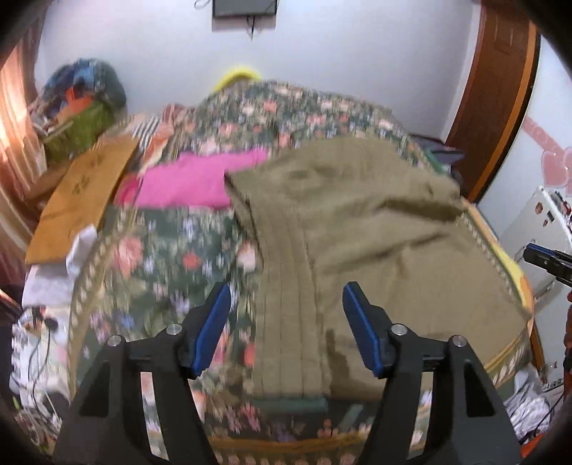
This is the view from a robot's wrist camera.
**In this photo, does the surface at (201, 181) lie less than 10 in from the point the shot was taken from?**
No.

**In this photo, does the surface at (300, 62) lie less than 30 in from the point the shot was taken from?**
No.

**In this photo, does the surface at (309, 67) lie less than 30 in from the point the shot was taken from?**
No.

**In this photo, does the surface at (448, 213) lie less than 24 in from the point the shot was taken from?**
Yes.

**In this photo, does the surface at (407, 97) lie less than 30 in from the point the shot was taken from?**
No.

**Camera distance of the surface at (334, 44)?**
111.7 cm.

